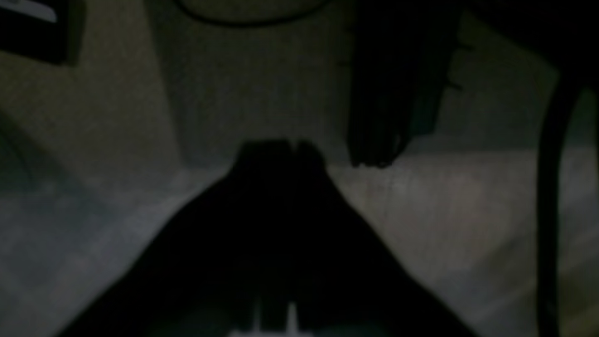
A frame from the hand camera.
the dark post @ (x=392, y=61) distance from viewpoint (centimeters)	61.6
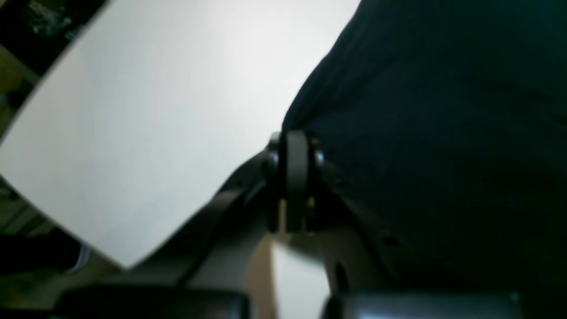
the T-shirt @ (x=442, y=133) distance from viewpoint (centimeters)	17.0
